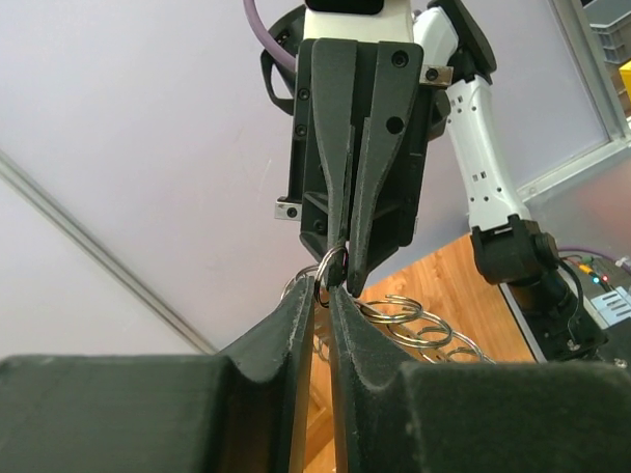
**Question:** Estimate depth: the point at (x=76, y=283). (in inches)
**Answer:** 34.4 inches

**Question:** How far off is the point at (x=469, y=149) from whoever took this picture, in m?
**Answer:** 0.505 metres

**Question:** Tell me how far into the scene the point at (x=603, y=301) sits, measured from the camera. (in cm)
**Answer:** 49.8 centimetres

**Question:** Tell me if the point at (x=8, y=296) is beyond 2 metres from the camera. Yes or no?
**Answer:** No

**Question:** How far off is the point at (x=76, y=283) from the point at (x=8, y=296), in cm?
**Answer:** 12.7 centimetres

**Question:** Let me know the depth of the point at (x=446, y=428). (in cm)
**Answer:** 3.1 centimetres

